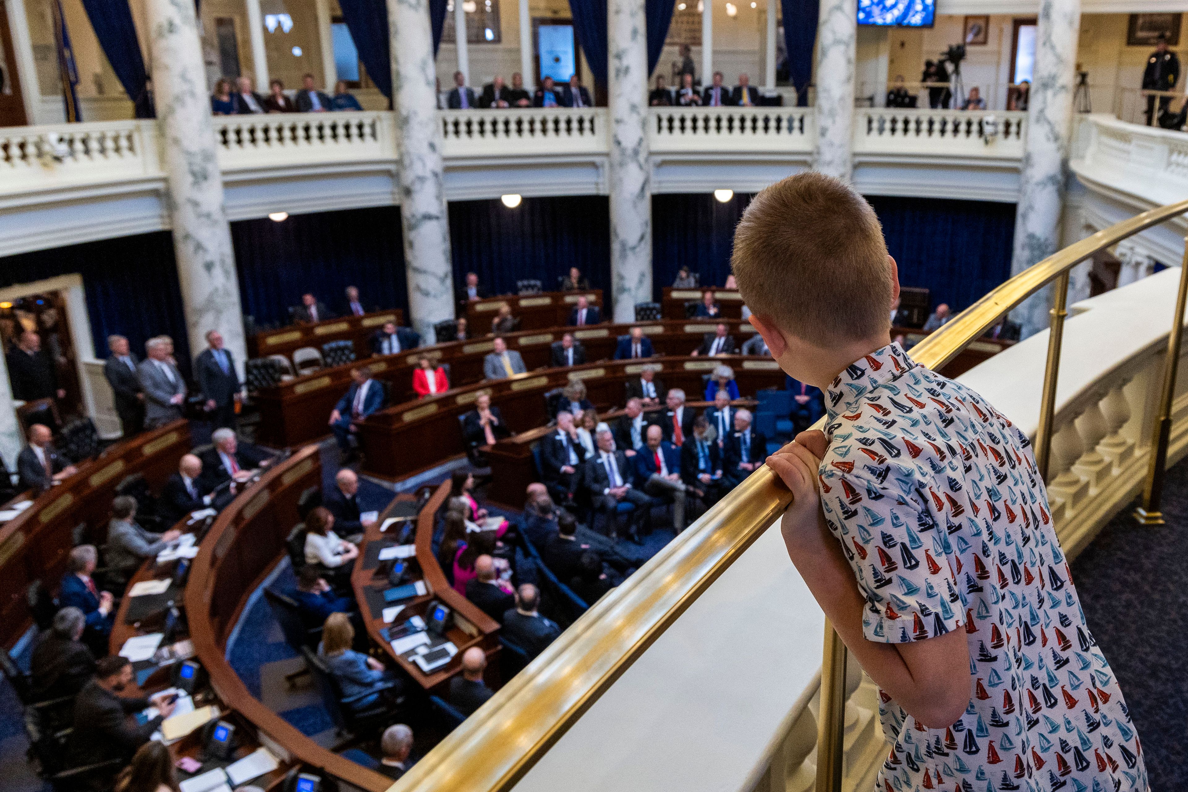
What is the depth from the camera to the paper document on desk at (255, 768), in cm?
500.4
